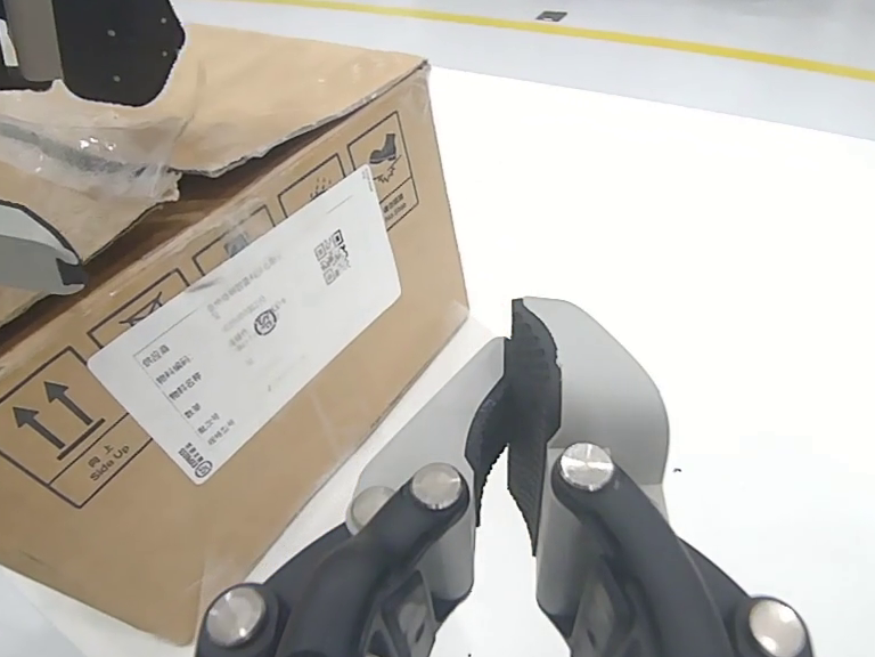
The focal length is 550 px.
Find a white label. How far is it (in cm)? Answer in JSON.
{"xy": [212, 364], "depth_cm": 20.4}
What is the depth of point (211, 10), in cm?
267.6
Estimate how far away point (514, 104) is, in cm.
55.8
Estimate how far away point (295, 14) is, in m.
2.56
